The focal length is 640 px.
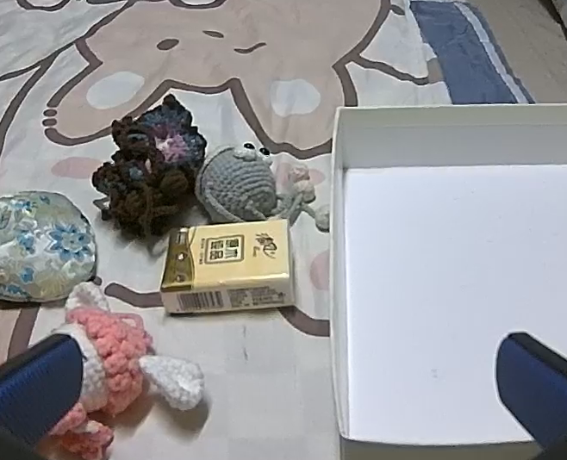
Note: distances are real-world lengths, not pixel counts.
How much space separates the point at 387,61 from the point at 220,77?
155mm

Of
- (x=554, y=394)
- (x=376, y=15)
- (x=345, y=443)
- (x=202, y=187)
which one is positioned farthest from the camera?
(x=376, y=15)

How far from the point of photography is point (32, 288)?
1.177 ft

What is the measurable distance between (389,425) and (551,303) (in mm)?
130

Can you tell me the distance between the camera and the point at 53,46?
636mm

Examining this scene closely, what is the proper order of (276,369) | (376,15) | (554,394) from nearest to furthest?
(554,394) < (276,369) < (376,15)

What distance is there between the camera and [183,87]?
1.838 feet

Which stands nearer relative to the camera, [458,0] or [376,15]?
[376,15]

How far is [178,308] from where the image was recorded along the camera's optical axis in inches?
14.32

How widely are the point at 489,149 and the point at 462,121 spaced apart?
32mm

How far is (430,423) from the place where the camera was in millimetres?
300

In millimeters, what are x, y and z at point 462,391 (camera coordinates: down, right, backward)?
(84, 91, -314)

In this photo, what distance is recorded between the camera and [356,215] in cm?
42.2

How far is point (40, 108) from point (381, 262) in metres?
0.338

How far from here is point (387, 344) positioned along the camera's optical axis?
340 mm

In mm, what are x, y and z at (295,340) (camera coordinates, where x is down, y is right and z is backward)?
(61, 6, -348)

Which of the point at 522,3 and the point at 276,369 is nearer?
the point at 276,369

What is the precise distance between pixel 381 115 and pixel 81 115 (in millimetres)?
260

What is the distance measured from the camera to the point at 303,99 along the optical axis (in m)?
0.540

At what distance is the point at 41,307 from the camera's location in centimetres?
36.5

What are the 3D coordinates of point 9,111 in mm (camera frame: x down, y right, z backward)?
(-104, -250, -538)

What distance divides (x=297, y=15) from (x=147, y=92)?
0.664ft

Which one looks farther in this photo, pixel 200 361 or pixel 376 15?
pixel 376 15
